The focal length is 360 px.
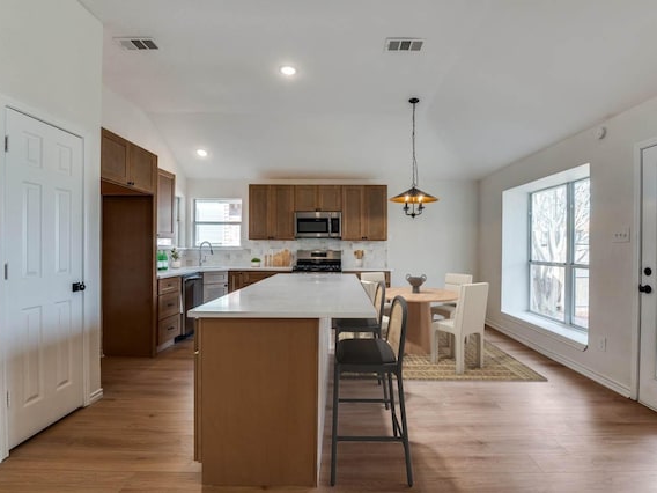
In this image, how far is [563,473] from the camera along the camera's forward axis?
1.83 meters

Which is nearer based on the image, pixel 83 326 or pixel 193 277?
pixel 83 326

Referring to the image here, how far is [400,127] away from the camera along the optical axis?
466 centimetres

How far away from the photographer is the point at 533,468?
1.88 metres

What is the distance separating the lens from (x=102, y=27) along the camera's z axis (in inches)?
112

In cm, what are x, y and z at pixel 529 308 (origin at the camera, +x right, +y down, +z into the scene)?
(278, 86, 486)

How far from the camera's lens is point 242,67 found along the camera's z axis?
3338 millimetres

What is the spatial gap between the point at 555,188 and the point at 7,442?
5396mm

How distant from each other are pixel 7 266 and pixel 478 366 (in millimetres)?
3689

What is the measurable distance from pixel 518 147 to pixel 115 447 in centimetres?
467

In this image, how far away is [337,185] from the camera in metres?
5.75

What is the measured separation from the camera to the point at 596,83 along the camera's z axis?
2.68 m

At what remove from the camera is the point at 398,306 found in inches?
78.5

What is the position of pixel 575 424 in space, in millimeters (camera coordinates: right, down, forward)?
(1652, 1186, 2333)

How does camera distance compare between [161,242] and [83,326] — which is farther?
[161,242]

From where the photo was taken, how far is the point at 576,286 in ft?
12.8

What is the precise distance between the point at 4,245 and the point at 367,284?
262 centimetres

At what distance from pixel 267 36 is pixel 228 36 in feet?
1.02

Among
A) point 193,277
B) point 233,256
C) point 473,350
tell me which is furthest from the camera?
point 233,256

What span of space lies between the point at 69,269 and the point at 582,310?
15.7 ft

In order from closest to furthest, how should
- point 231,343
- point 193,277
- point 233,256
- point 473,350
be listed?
point 231,343, point 473,350, point 193,277, point 233,256

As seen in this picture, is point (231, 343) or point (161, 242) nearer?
point (231, 343)

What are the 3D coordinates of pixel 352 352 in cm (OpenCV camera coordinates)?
(13, 57, 195)
